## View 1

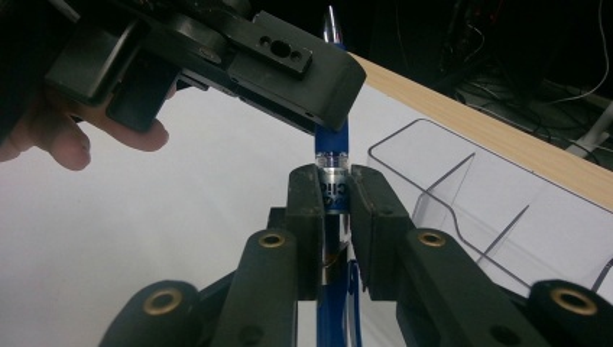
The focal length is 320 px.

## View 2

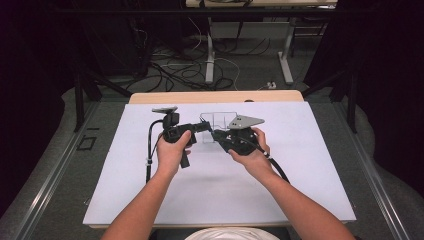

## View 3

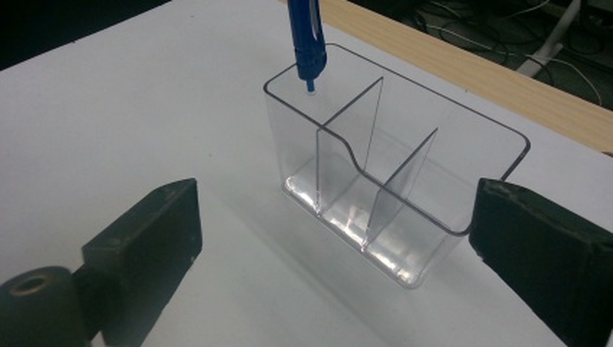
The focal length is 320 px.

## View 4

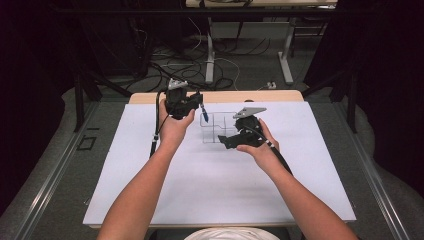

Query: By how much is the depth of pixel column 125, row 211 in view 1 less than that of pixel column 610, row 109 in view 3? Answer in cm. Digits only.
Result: 93.5
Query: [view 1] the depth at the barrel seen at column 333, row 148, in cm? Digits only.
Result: 9.2
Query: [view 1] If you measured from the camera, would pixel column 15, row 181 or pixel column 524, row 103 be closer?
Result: pixel column 15, row 181
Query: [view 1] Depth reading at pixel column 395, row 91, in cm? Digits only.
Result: 48.9
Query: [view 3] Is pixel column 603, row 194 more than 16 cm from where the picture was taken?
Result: yes
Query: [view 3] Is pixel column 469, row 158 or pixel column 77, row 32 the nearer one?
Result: pixel column 469, row 158
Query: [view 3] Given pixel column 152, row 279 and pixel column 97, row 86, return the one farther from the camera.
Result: pixel column 97, row 86
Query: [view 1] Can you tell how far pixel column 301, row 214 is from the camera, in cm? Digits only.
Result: 7.3
